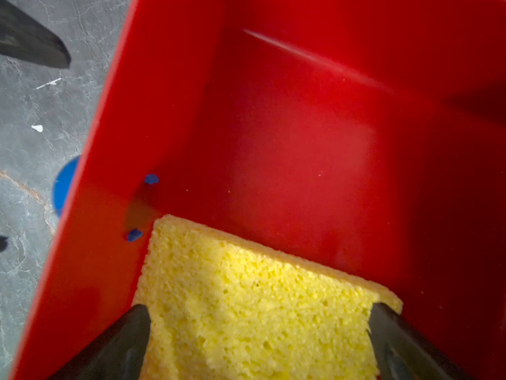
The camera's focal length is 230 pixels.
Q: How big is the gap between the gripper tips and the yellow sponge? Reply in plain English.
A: Around 0.7 in, I'd say.
